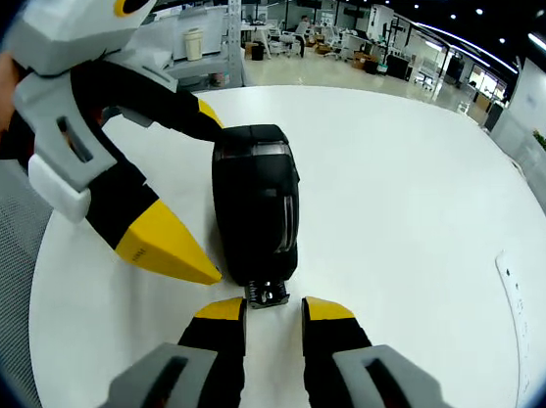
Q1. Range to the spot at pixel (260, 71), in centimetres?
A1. About 281 centimetres

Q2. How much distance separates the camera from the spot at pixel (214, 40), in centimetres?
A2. About 73 centimetres

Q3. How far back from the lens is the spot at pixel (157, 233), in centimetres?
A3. About 7 centimetres

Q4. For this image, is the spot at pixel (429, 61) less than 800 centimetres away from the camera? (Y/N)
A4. Y

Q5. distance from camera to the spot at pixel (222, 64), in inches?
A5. About 26 inches

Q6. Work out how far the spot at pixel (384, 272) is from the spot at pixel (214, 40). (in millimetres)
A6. About 1086 millimetres

